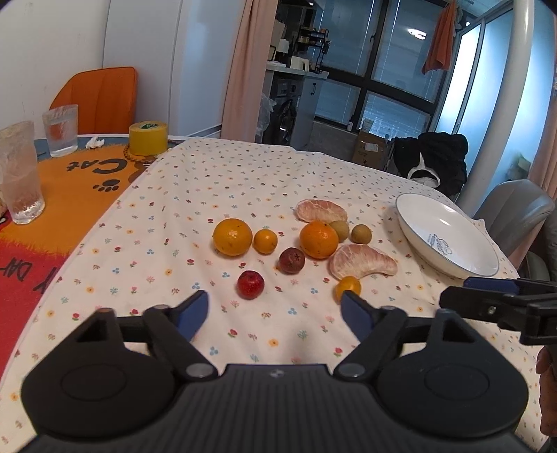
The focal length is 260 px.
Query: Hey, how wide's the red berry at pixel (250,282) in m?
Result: 0.024 m
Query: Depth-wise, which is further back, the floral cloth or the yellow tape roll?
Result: the yellow tape roll
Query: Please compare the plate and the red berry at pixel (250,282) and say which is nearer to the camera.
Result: the red berry
